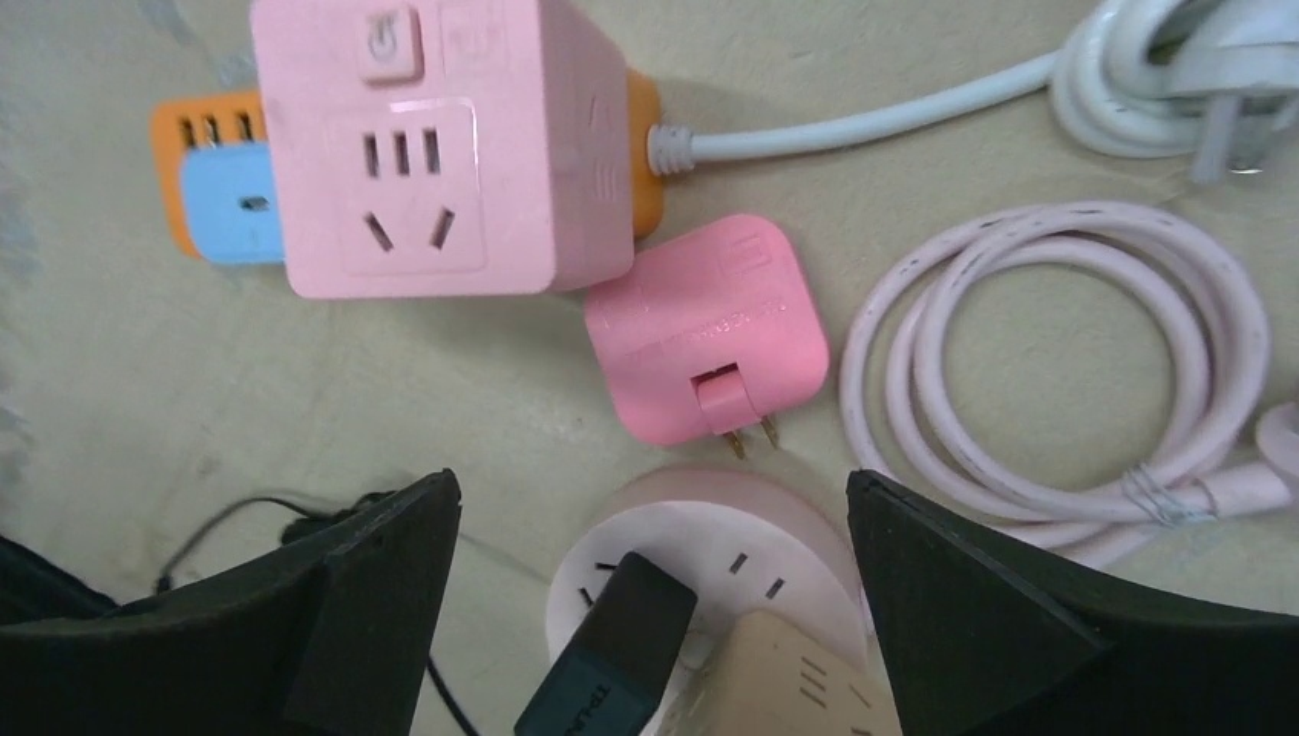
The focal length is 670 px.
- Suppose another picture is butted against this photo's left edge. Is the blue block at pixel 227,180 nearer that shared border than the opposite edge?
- Yes.
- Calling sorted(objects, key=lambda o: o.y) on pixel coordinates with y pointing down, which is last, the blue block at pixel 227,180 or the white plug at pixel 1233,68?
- The blue block.
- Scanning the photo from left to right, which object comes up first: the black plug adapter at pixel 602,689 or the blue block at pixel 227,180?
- The blue block.
